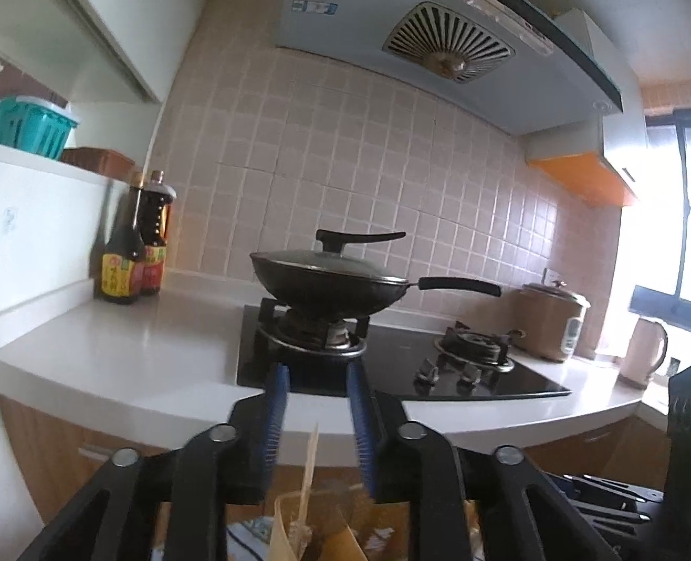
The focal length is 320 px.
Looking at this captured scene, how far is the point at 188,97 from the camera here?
719mm

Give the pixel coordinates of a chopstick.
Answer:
(307, 475)

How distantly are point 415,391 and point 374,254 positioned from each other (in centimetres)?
52.3

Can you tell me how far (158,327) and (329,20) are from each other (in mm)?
819

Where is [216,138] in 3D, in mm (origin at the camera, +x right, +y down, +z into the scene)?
(-341, -389, 765)

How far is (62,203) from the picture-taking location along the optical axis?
1.186ft

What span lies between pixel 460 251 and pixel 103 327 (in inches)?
39.13

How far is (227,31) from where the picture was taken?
708mm

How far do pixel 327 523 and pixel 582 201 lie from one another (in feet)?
5.256

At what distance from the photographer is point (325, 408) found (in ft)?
1.239

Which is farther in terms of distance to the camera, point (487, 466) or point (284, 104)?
point (284, 104)

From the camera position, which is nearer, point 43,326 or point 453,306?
point 43,326

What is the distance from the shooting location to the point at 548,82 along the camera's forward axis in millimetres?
638

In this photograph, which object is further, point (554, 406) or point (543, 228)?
point (543, 228)

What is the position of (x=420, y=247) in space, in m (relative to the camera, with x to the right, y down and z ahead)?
(0.233, -0.101, 0.978)

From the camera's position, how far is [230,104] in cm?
75.8

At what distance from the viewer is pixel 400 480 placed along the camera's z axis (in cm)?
6.6

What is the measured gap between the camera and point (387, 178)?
2.998 ft
